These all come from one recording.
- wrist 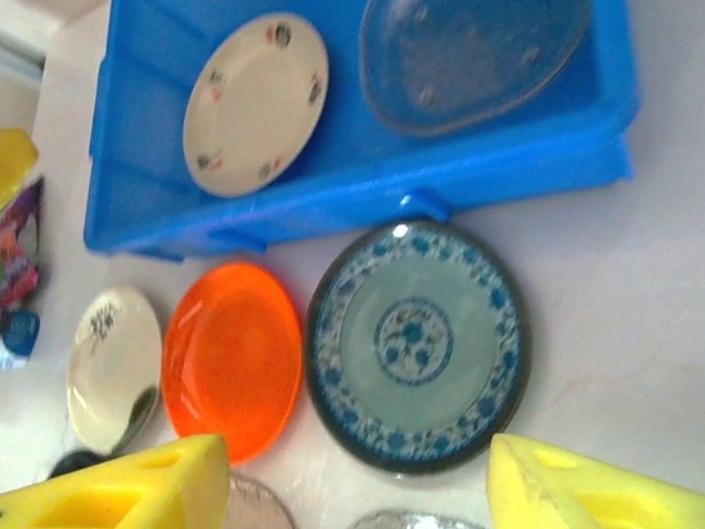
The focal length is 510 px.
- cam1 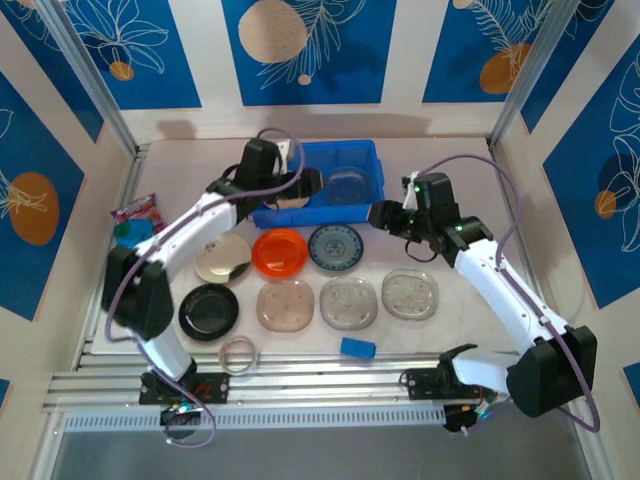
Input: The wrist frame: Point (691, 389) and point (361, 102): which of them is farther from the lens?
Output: point (361, 102)
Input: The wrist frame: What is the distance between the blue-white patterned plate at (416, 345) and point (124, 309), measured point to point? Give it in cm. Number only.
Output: 31.0
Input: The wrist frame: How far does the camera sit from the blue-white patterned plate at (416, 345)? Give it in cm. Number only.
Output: 30.7
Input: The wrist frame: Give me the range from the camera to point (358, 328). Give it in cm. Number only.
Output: 33.1
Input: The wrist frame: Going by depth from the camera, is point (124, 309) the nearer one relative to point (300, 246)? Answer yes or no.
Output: no
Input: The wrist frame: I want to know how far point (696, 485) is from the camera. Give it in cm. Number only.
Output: 22.2
